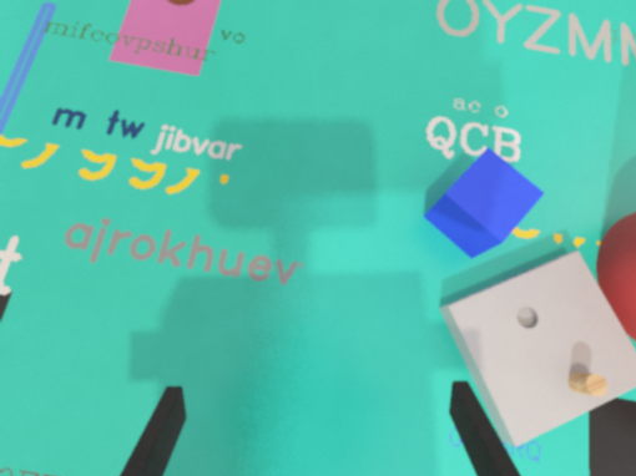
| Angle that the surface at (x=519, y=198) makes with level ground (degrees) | 0° |
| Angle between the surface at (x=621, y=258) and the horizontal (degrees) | 90° |
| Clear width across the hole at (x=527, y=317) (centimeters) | 1.0 centimeters |
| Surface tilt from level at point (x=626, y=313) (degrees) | 90° |
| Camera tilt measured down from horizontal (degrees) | 74° |
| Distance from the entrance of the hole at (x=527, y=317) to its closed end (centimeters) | 0.4 centimeters |
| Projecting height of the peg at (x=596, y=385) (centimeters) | 1.1 centimeters |
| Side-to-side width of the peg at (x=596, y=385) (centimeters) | 0.9 centimeters |
